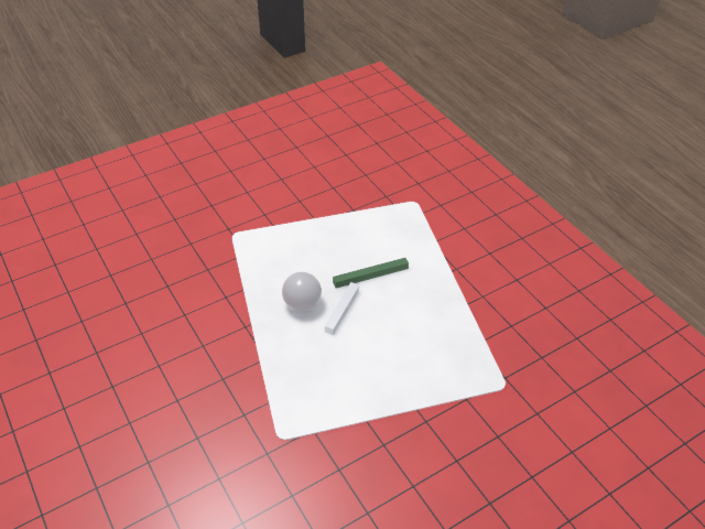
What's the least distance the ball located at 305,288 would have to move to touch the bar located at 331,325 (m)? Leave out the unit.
0.019
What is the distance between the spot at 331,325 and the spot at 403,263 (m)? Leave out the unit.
0.121
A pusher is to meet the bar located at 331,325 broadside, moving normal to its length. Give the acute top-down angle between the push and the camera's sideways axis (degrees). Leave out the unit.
24
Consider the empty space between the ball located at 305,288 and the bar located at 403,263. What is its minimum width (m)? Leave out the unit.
0.023
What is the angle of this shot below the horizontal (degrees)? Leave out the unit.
47
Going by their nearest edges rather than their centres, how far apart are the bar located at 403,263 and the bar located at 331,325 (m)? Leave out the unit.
0.006
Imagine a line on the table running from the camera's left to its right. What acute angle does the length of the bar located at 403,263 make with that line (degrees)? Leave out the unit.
20
